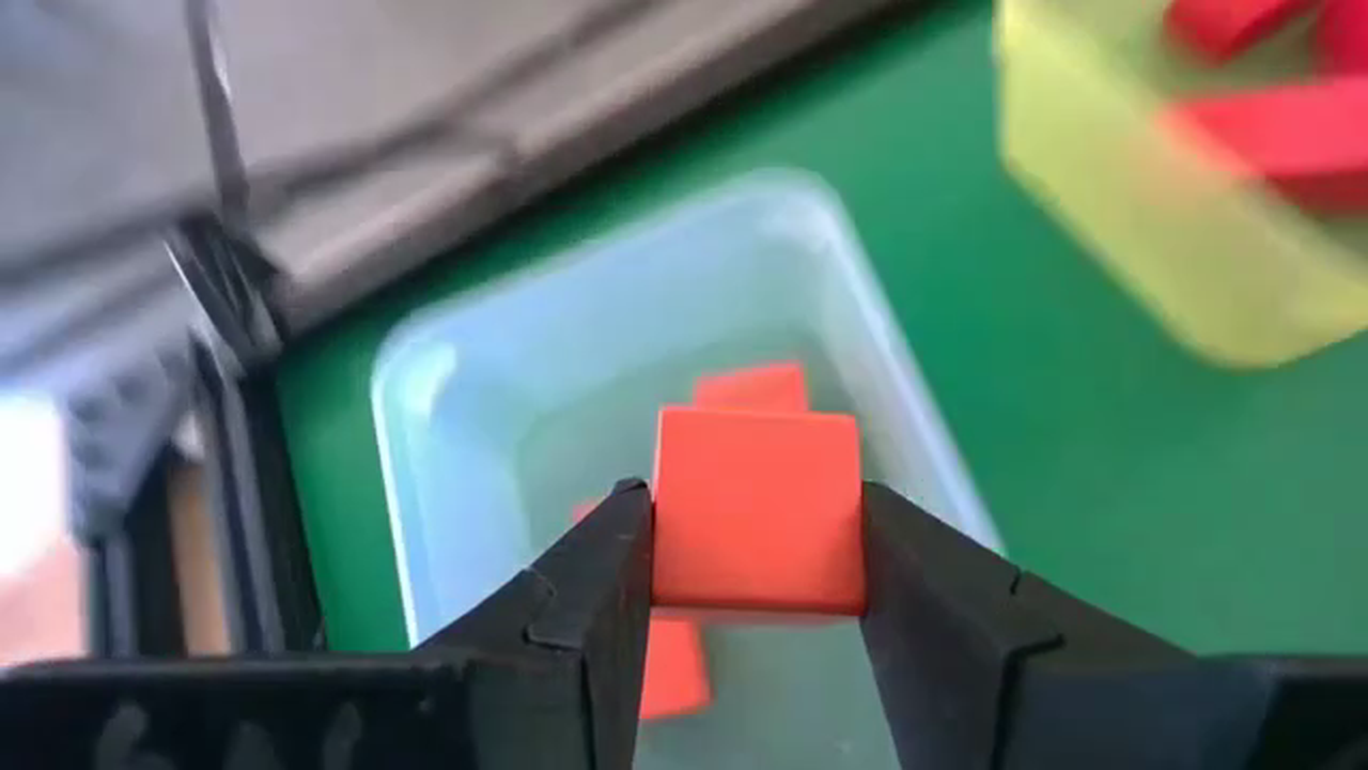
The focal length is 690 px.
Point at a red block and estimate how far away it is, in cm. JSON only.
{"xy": [757, 469], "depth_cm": 9.7}
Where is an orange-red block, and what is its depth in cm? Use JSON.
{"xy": [766, 388], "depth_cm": 19.3}
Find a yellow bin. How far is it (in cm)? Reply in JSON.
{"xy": [1247, 270], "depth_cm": 15.8}
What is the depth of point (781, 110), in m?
0.261
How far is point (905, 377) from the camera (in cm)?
14.8
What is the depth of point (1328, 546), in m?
0.176
